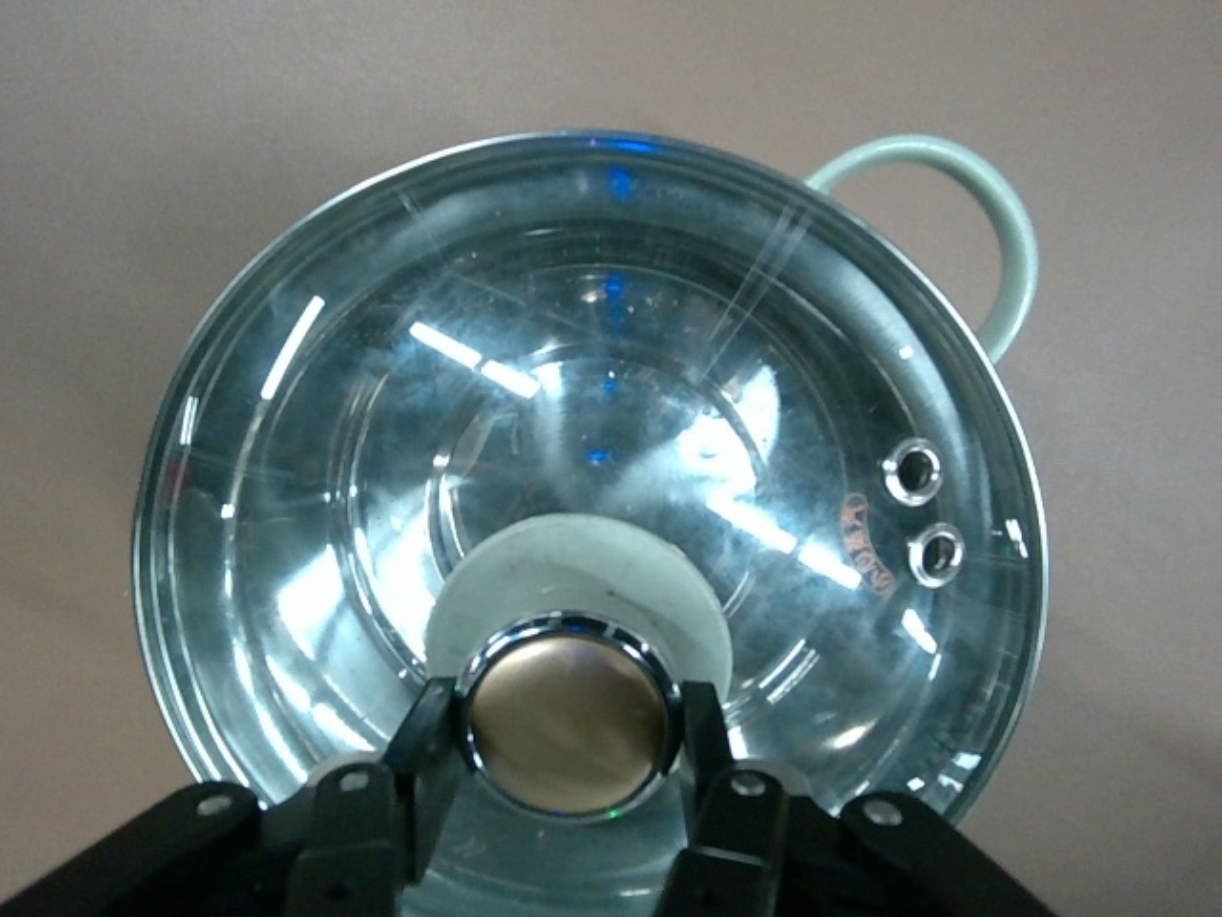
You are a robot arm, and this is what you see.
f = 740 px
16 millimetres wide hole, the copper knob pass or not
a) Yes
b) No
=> b
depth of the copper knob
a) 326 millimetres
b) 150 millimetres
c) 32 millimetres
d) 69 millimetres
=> b
